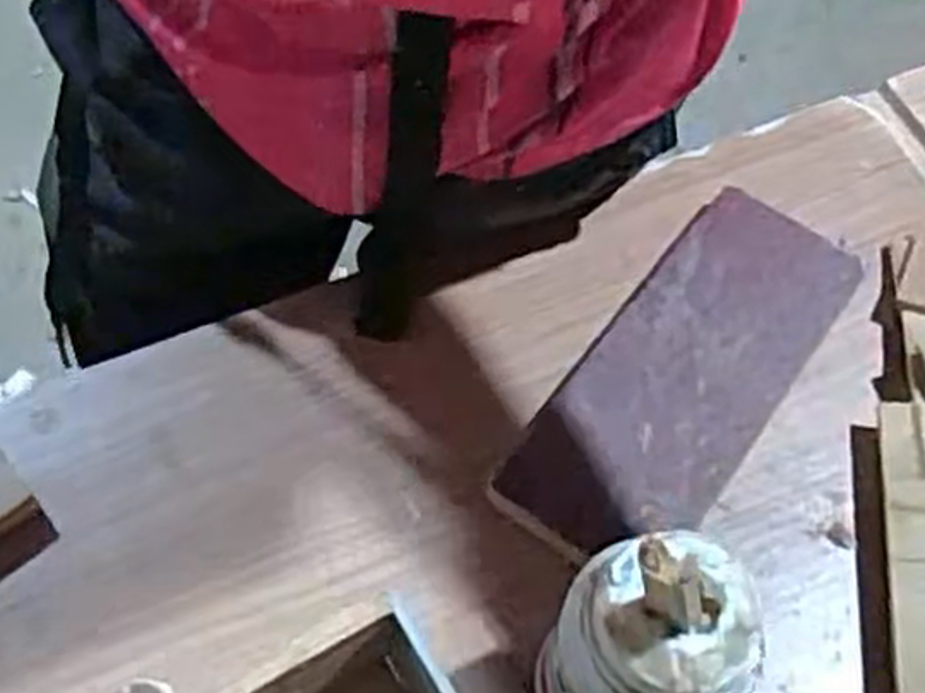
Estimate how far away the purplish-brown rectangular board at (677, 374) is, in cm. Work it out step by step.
Edge pixels: (796, 220), (558, 552)
Physical size ≈ 21.3 cm
Size in pixels = √((796 − 558)² + (552 − 220)²) = 408 px
Focal length ≈ 1180 px
Distance from the camera = focal length × physical size ÷ size in pixels = 1180 × 21.3 ÷ 408 = 61.6 cm
